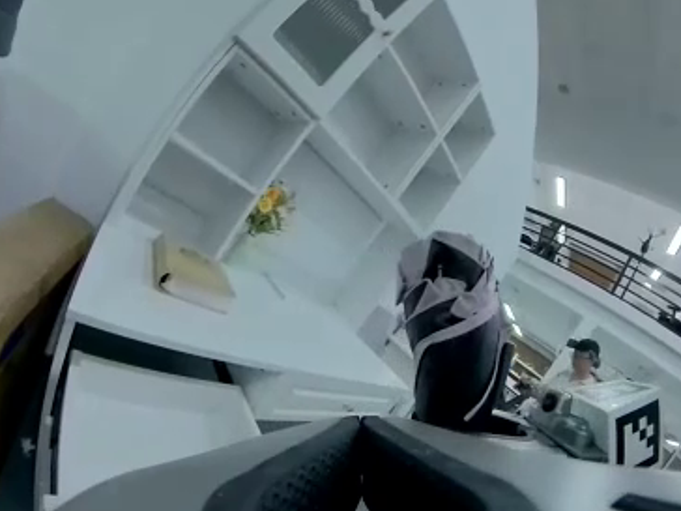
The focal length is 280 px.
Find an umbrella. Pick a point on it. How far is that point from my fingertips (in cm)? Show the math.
Where the fingertips would meet: at (379, 412), depth ≈ 11.0 cm
Umbrella: at (453, 341), depth ≈ 19.9 cm
Ahead = object depth − fingertip depth = 19.9 − 11.0 = 8.9 cm
Right of the fingertips ≈ 6.1 cm
Down from the fingertips ≈ -1.0 cm
Distance = √(ahead² + right² + down²) = √(8.9² + 6.1² + (-1.0)²) = 10.8 cm
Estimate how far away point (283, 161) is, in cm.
74.6
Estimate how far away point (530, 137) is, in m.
2.002
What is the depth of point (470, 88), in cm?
105.5
